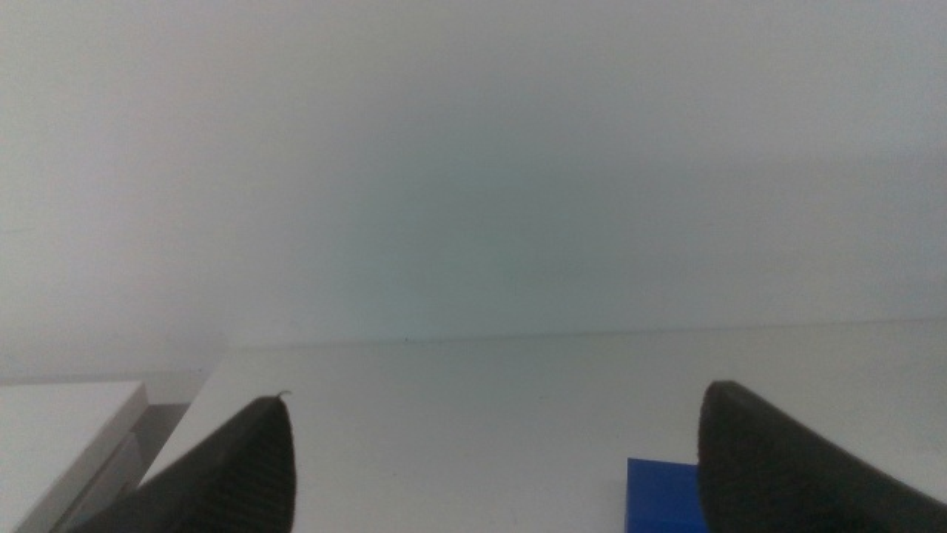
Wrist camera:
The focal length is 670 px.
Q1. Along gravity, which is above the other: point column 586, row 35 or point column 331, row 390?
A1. point column 586, row 35

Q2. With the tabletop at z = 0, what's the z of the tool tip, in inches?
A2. 8.8 in

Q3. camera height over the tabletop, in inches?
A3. 11.5 in

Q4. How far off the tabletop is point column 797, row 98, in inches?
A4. 8.8 in

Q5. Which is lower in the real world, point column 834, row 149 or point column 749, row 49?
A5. point column 834, row 149

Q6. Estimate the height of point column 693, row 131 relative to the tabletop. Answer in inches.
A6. 7.7 in

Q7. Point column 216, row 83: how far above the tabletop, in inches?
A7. 9.8 in

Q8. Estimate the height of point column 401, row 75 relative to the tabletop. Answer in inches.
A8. 9.9 in

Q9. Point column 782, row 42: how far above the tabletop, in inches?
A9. 10.6 in

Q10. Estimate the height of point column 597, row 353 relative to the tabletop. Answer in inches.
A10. 0.0 in

